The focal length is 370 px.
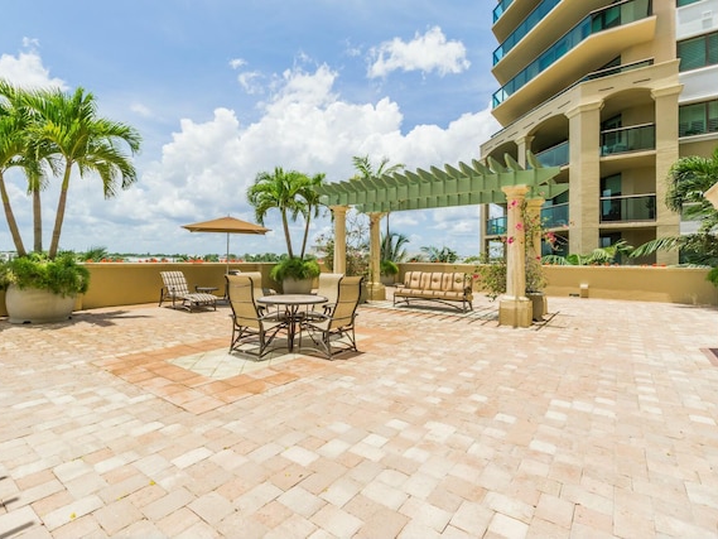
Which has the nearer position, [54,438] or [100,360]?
[54,438]

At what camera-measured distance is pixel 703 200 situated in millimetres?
11447

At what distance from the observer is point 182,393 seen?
156 inches

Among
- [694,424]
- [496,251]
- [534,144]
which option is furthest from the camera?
[534,144]

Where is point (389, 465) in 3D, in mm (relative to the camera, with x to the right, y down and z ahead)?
(215, 1417, 2662)

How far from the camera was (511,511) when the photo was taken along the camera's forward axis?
2213 millimetres

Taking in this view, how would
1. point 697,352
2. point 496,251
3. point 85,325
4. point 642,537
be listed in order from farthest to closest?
point 496,251, point 85,325, point 697,352, point 642,537

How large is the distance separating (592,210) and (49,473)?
20134 mm

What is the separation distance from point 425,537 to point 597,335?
23.8 ft

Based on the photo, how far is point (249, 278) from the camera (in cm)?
549

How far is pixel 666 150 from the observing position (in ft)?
53.8

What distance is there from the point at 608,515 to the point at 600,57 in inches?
922

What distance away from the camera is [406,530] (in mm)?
2021

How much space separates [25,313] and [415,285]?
985 centimetres

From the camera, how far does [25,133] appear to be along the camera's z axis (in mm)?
8017

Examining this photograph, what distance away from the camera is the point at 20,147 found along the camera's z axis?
7892mm

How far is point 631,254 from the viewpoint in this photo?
15158 mm

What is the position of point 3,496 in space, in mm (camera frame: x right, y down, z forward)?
(-2212, 1411, 2191)

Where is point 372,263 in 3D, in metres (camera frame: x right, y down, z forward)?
(0.48, -0.23, 13.15)

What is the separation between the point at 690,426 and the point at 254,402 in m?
4.17

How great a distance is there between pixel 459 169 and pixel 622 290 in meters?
9.17

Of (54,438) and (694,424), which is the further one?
(694,424)

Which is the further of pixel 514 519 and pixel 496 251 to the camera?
pixel 496 251
